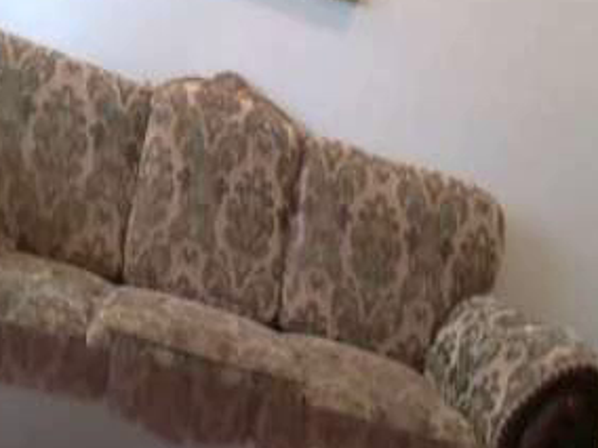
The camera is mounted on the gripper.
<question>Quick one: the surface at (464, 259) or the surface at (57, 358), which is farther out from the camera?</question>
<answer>surface at (464, 259)</answer>
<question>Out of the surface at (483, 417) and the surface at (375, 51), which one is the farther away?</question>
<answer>surface at (375, 51)</answer>
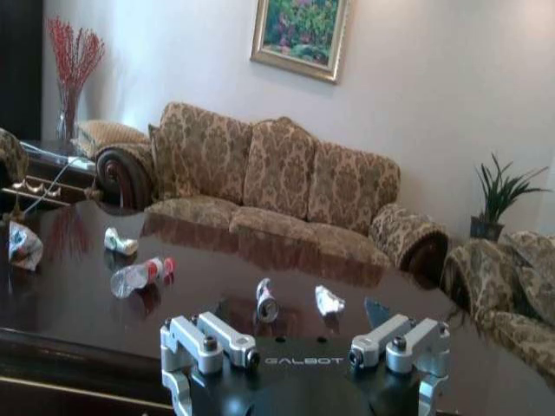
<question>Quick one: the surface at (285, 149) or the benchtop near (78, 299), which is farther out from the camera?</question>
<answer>surface at (285, 149)</answer>
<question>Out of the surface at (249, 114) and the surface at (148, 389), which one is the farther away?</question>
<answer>surface at (249, 114)</answer>
